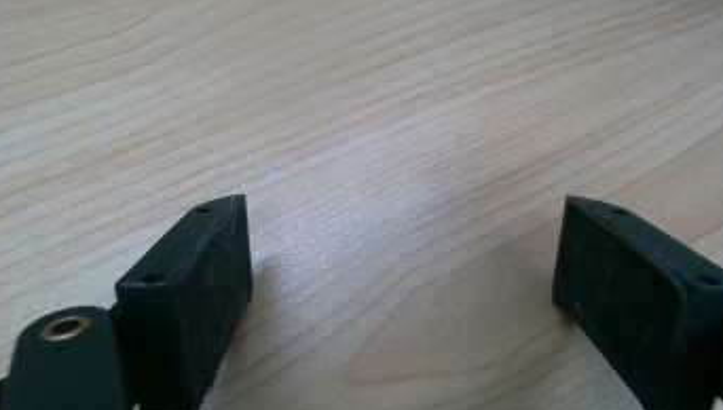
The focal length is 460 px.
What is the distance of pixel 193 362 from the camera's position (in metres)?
0.08

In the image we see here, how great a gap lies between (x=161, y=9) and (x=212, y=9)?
0.83 inches

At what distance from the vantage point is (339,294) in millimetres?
140

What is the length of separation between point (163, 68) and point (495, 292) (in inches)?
5.85

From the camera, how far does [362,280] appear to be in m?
0.14

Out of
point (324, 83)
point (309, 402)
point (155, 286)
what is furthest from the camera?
point (324, 83)

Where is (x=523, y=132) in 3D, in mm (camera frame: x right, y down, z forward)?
(64, -29, 182)

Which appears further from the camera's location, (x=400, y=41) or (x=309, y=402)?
(x=400, y=41)

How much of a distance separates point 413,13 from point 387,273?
0.13 metres

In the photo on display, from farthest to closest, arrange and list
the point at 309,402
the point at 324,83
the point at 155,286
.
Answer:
the point at 324,83, the point at 309,402, the point at 155,286

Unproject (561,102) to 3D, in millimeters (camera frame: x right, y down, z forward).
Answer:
(84, -43, 192)

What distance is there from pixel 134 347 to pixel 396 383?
0.08 metres

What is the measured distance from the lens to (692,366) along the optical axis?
77 millimetres

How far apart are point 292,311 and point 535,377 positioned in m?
0.07

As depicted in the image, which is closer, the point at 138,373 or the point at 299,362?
the point at 138,373

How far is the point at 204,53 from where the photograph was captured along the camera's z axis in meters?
0.19

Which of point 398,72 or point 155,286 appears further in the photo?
point 398,72

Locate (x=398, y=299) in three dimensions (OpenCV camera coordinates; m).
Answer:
(0.011, 0.029, 0.142)

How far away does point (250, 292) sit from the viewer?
132mm

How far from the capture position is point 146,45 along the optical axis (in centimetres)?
18.3

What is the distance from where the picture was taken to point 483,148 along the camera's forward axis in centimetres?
17.5

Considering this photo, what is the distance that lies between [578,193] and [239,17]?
15.7 cm

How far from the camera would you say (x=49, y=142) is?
0.507 feet
